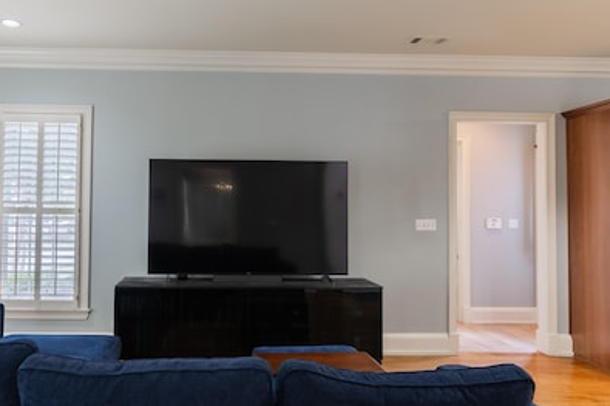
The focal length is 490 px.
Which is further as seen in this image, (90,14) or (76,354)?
(90,14)

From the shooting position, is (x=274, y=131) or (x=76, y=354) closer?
(x=76, y=354)

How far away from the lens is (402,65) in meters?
4.77

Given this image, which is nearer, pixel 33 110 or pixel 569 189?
pixel 33 110

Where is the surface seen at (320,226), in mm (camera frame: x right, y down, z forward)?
(116, 205, 4418)

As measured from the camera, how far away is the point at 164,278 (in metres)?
4.20

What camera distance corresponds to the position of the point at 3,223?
4.12 m

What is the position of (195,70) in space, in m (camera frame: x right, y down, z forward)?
(-1.03, -1.23, 4.47)

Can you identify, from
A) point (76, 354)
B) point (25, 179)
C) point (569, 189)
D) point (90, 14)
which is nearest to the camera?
point (76, 354)

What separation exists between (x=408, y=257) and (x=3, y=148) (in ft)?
12.7

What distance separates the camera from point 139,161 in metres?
4.37

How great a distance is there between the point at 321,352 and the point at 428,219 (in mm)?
2223

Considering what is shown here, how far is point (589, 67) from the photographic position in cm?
509

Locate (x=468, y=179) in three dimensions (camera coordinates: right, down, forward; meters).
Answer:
(1.98, -0.29, 6.50)

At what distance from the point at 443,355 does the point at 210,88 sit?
3290 millimetres

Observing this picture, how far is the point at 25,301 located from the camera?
411 cm

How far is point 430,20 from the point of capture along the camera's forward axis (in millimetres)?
3917

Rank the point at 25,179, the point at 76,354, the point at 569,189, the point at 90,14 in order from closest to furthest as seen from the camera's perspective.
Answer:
the point at 76,354, the point at 90,14, the point at 25,179, the point at 569,189

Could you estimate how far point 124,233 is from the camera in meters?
4.33

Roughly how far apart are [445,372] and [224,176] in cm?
306

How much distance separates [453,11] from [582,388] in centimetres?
301

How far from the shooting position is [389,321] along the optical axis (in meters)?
4.75

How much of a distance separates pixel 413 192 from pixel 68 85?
3361 millimetres
